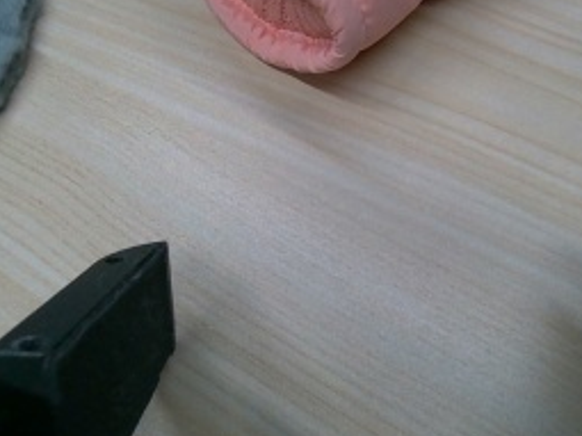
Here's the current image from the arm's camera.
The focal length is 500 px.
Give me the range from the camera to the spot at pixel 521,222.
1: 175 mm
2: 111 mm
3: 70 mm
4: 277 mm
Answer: 2
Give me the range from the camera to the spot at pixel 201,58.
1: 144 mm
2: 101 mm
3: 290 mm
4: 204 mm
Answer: 1
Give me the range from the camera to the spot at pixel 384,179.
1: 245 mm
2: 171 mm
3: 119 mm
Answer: 3
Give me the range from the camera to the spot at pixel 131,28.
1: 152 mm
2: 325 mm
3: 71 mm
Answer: 1
